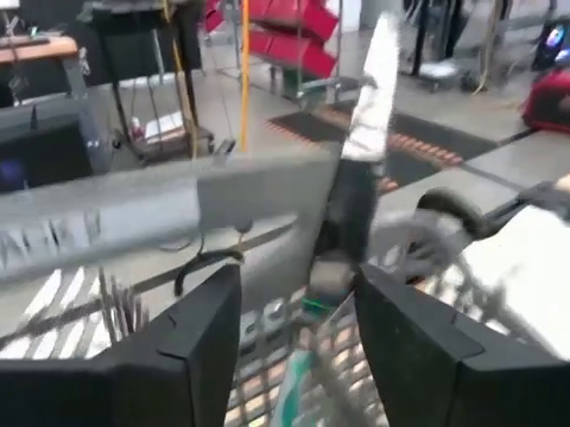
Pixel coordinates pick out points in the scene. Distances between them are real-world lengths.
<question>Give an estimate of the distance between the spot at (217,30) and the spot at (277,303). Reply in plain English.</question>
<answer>A straight line from the spot at (217,30) to the spot at (277,303) would be 4.80 metres long.</answer>
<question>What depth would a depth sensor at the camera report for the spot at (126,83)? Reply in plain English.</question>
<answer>The camera sees the spot at (126,83) at a depth of 2.56 metres.</answer>
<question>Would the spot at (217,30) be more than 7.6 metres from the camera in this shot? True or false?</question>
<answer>false</answer>
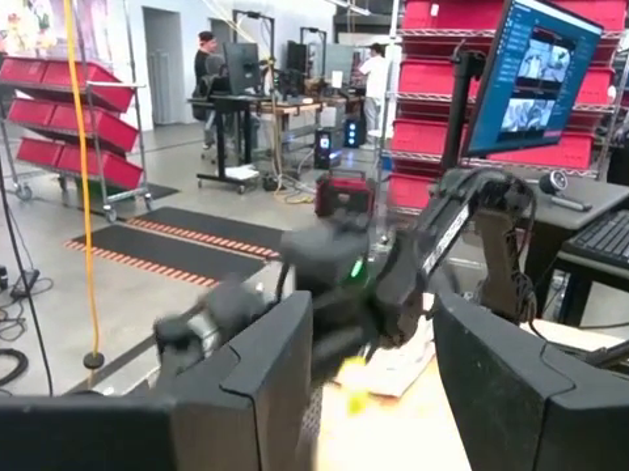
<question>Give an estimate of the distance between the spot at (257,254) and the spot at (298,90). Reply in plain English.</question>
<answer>A straight line from the spot at (257,254) to the spot at (298,90) would be 2.86 metres long.</answer>
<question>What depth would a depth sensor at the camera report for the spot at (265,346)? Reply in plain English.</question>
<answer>The camera sees the spot at (265,346) at a depth of 0.07 metres.</answer>
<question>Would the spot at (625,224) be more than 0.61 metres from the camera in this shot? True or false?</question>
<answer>true</answer>
